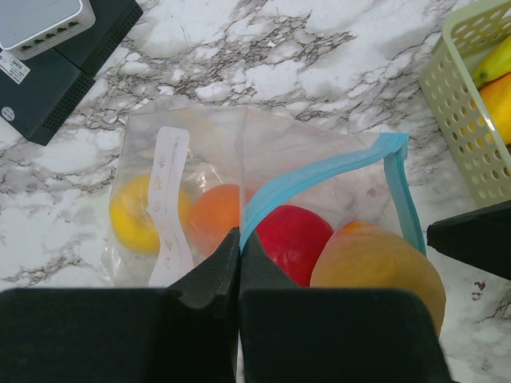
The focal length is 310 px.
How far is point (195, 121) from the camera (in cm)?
35.1
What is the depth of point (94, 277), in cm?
35.2
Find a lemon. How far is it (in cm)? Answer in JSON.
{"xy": [132, 215], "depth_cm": 28.0}
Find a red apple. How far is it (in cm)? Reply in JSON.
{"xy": [291, 238], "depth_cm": 21.4}
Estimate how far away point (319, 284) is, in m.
0.18
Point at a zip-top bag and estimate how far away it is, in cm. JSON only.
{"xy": [200, 136], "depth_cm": 34.9}
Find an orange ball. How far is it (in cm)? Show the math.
Location: (216, 211)
Edge pixels: (192, 238), (238, 190)
Size in pixels = √((238 - 192)² + (238 - 190)²) = 66 px
Real size ≈ 5.9 cm
Distance = focal length × real size / size in pixels = 310 × 5.9 / 66 = 27.7 cm
